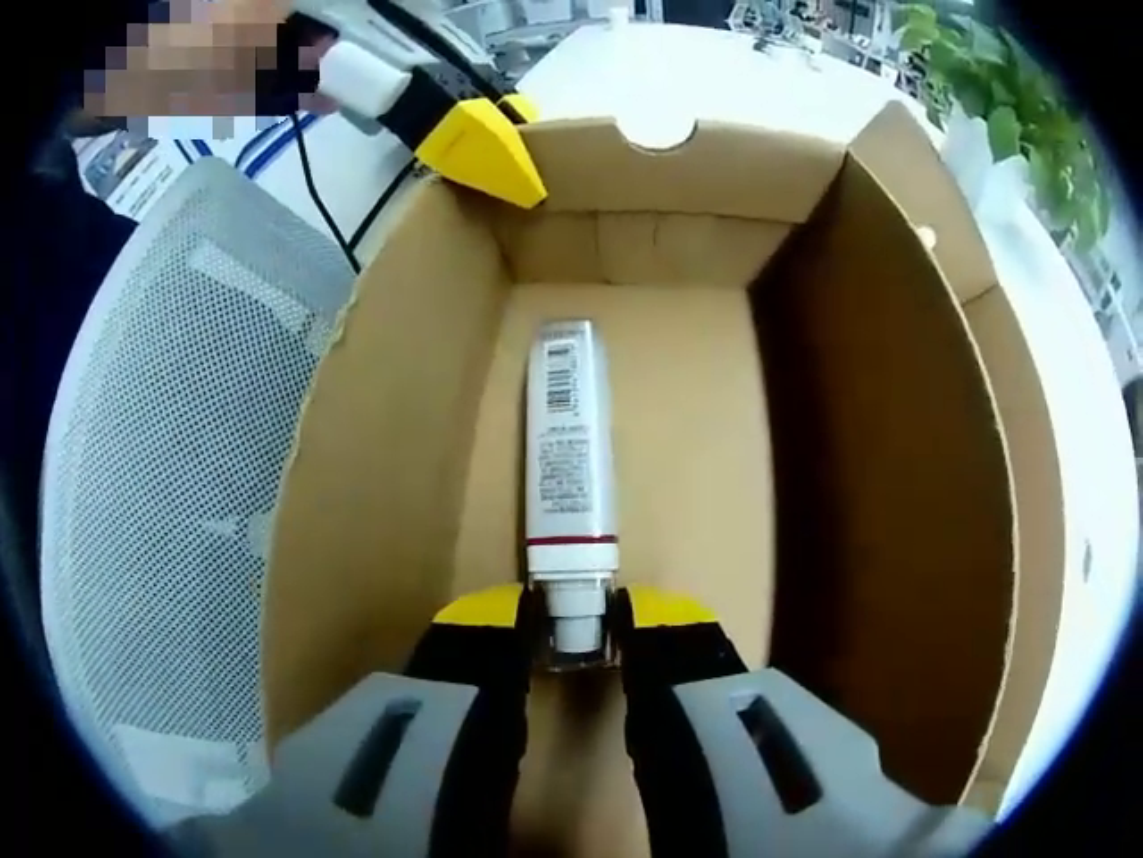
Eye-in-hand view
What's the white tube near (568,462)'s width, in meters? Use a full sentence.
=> The white tube near (568,462) is roughly 0.027 meters across.
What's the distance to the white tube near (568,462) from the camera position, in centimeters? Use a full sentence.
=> Measured from the camera, the white tube near (568,462) is 11.3 centimeters away.
